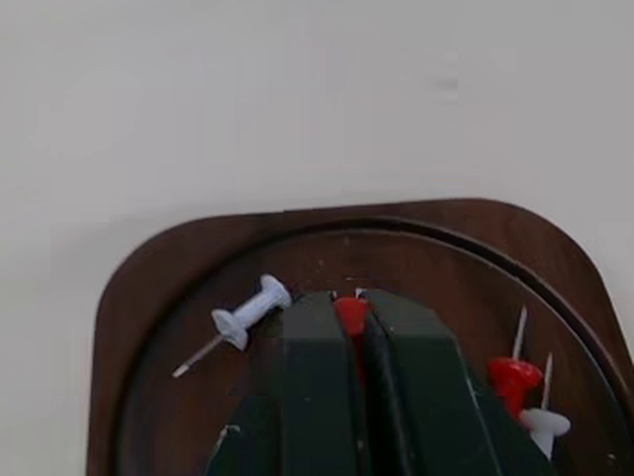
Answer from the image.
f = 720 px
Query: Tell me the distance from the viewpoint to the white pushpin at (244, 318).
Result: 12.5cm.
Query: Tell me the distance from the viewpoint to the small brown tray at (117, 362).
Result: 11.8cm.
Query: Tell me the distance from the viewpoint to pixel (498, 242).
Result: 13.5cm.
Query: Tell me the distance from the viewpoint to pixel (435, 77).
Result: 17.2cm.
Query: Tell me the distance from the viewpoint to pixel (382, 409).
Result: 7.2cm.
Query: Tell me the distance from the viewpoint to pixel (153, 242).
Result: 13.0cm.
